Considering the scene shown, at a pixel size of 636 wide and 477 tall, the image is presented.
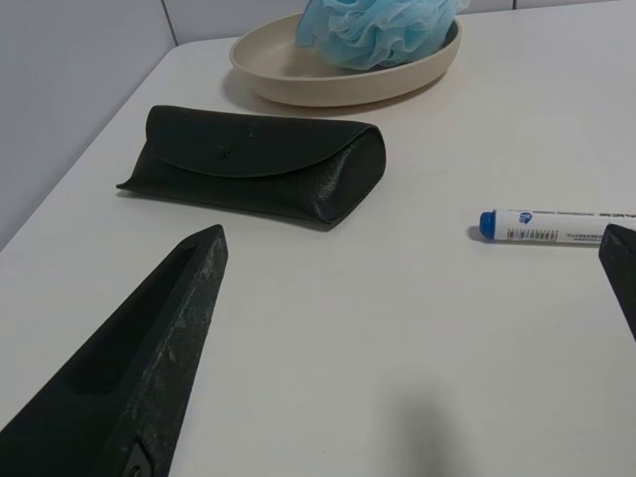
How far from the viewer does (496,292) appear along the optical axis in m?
0.242

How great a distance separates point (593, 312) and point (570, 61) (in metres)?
0.285

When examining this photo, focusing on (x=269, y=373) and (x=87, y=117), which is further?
(x=87, y=117)

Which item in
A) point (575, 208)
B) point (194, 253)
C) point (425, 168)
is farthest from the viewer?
point (425, 168)

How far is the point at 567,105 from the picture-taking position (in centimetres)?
36.6

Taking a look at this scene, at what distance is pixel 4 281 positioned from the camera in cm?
31.2

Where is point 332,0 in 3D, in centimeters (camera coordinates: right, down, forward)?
(1.3, -19.4, 42.0)

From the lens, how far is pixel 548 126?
35.0 centimetres

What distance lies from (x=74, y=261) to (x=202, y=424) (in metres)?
0.154

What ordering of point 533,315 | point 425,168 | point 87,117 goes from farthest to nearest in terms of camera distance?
point 87,117 > point 425,168 > point 533,315

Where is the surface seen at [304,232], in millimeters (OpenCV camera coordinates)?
(-7, -3, 303)

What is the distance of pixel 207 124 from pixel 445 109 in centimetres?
18.0

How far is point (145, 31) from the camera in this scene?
55.5 cm

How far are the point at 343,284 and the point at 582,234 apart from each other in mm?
124

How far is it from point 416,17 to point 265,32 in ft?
0.589

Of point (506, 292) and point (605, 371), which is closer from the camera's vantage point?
point (605, 371)

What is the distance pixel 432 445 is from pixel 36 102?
36.2 centimetres

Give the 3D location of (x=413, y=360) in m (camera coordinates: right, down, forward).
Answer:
(0.042, 0.053, 0.221)

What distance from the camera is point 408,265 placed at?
0.880 feet

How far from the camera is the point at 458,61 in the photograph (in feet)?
1.513

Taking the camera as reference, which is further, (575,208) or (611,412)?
(575,208)

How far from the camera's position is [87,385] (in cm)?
8.0

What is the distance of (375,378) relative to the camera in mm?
218
